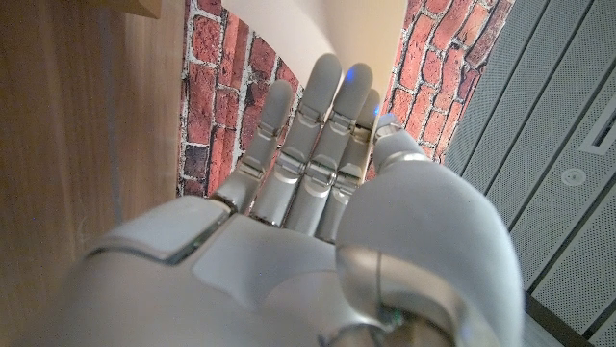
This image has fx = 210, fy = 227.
Q1. Say how much deeper point <507, 64> sits than point <57, 139>.
A) 57.9 cm
B) 33.0 cm
C) 101.7 cm
A1. C

Q2. Say how much deeper point <134, 105> sits than point <97, 151>.
A) 6.2 cm
B) 13.4 cm
C) 19.8 cm
D) 9.1 cm
A2. A

Q3. Say how much deeper point <562, 33> sits than point <211, 168>.
A) 42.4 cm
B) 120.0 cm
C) 201.9 cm
D) 71.3 cm
A3. A

Q4. Depth estimate for point <290, 77>, please.
A) 94.4 cm
B) 33.5 cm
C) 56.2 cm
D) 158.6 cm
A4. C

Q5. How far is point <57, 139> to point <507, 64>?
A) 364.5 cm
B) 183.2 cm
C) 258.4 cm
D) 514.0 cm
A5. B

Q6. Could you work out the distance between point <97, 151> and point <211, 168>?
A) 33.1 cm
B) 15.6 cm
A6. A

